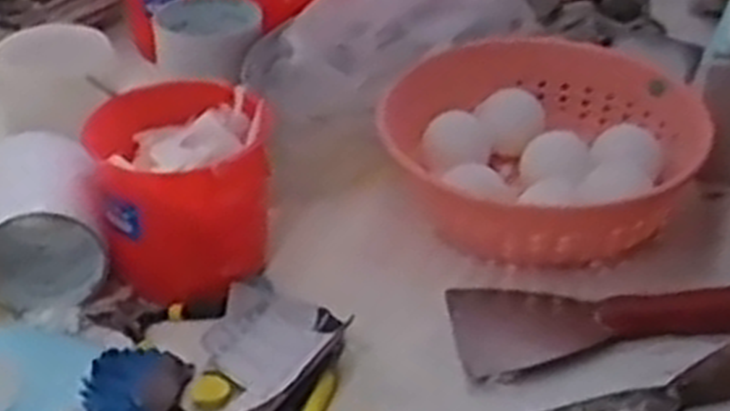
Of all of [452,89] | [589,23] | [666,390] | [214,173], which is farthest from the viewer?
[589,23]

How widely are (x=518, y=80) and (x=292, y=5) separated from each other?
0.632 feet

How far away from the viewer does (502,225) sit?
77.4cm

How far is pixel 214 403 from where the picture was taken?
70.2 cm

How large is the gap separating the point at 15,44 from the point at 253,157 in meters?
0.188

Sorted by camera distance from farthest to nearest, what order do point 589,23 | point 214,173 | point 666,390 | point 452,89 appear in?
point 589,23 > point 452,89 > point 214,173 > point 666,390

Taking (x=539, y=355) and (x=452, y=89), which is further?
(x=452, y=89)

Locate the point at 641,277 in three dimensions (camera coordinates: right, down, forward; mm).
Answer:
(183, 48, 778)

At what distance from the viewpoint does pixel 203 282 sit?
0.782 metres

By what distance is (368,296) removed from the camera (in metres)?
0.773

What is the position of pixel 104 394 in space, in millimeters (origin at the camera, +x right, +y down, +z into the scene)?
(-152, 110, 689)

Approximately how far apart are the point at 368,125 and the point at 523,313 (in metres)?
0.190

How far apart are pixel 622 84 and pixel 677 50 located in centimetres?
9.2

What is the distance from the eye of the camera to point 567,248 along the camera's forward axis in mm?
787

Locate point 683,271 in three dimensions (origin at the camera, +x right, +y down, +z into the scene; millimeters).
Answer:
(215, 44, 793)

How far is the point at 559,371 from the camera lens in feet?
2.353

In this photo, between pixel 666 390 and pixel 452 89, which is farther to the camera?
pixel 452 89

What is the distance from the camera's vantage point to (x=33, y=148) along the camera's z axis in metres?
0.806

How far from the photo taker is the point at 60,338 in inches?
29.18

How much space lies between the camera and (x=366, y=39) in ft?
2.843

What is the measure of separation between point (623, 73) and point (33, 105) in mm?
441

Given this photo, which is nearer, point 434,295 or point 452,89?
point 434,295

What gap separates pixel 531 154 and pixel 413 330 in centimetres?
18.5
